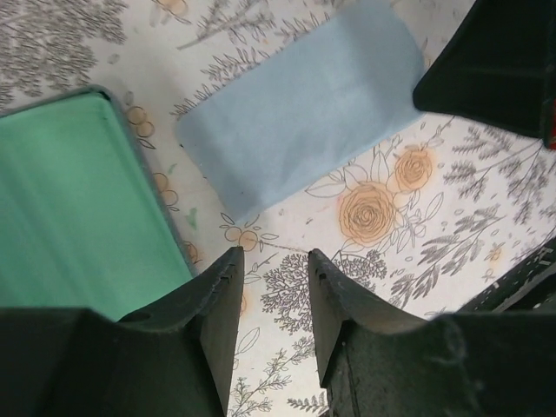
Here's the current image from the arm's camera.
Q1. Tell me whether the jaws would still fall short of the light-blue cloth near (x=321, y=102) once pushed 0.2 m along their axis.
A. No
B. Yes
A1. A

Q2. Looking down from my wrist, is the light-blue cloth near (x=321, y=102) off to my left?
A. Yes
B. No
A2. B

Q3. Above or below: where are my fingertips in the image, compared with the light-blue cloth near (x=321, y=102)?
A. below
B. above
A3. A

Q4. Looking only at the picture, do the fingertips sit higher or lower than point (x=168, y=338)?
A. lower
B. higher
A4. B

